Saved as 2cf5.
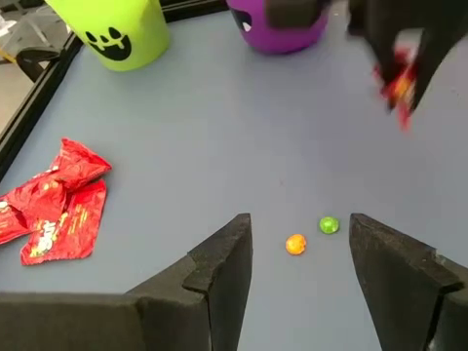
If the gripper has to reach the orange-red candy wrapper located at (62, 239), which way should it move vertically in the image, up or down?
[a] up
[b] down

b

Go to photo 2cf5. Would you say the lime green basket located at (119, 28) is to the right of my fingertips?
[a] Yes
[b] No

b

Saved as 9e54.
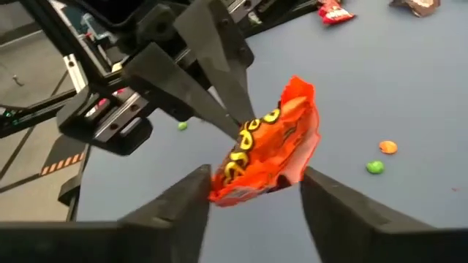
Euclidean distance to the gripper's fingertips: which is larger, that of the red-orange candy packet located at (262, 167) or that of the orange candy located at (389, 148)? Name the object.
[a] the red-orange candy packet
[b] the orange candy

b

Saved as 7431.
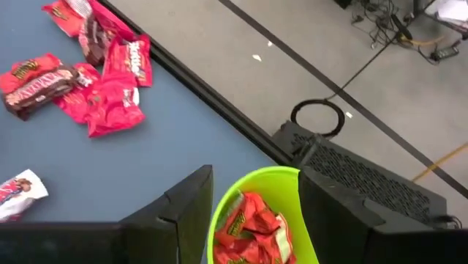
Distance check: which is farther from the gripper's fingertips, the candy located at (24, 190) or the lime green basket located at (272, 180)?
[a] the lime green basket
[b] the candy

b

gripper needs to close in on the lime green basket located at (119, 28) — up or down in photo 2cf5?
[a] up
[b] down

a

